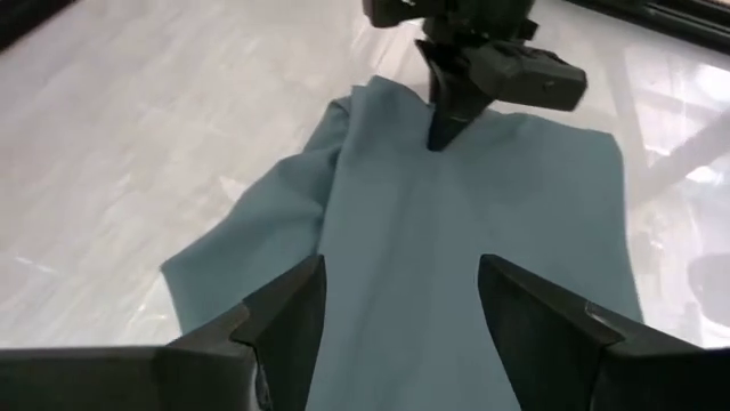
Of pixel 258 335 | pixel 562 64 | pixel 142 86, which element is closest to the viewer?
pixel 258 335

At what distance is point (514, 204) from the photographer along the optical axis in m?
0.30

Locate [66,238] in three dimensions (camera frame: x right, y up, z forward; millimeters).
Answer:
(-196, -19, 237)

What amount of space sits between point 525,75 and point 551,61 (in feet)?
0.11

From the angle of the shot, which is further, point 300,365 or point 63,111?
point 63,111

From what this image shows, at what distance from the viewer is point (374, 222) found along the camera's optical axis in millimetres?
268

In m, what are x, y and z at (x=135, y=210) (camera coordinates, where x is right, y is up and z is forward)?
(-0.160, -0.001, 0.252)

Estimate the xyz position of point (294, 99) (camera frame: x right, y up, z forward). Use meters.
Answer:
(-0.063, 0.094, 0.318)

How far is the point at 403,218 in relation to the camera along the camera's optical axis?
0.906 ft

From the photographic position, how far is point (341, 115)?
0.31 meters

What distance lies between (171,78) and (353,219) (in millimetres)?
204

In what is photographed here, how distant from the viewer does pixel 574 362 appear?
0.210 ft

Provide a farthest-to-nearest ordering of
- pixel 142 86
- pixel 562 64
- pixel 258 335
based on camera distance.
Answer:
pixel 142 86 → pixel 562 64 → pixel 258 335

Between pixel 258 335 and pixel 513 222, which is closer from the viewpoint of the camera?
pixel 258 335

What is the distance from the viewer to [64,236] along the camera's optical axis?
23.7 cm

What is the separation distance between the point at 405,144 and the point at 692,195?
0.837 feet

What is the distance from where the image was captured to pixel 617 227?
291mm

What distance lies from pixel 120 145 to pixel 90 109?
0.05m

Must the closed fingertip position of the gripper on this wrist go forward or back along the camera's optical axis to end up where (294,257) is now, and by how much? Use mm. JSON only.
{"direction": "forward", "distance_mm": 138}

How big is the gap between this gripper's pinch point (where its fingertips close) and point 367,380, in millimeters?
136

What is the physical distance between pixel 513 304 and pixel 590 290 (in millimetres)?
221

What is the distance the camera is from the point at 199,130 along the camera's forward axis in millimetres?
291

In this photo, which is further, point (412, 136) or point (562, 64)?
point (412, 136)

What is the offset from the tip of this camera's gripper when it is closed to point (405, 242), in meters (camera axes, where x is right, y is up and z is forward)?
(0.017, -0.005, 0.158)

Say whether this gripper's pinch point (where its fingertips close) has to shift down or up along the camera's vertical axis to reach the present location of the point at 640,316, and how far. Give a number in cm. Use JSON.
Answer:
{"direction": "down", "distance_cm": 5.7}

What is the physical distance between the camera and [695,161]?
1.110 ft

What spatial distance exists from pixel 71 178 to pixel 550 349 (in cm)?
31.2
